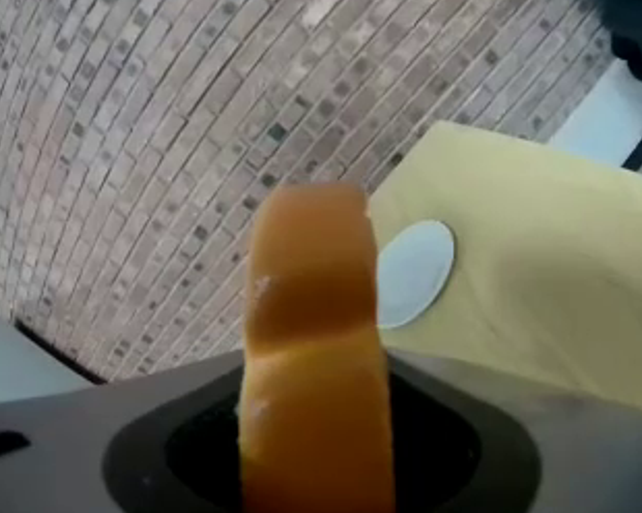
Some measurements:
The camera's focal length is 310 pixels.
### From where the camera stands, is pixel x=119, y=44 or pixel x=191, y=305 closer?
[A] pixel x=191, y=305 [B] pixel x=119, y=44
B

### How far back from the lens is the plate at x=417, y=267?
[A] 10.7 cm [B] 20.6 cm [C] 76.1 cm [D] 39.6 cm
D

### I need to know which is nearer the camera, pixel x=591, y=9 or pixel x=67, y=311.
[A] pixel x=591, y=9 [B] pixel x=67, y=311
A

### If I drew a straight line from the plate at x=417, y=267 to pixel x=119, y=44, how long would it be?
[A] 91.5 cm [B] 42.5 cm
A

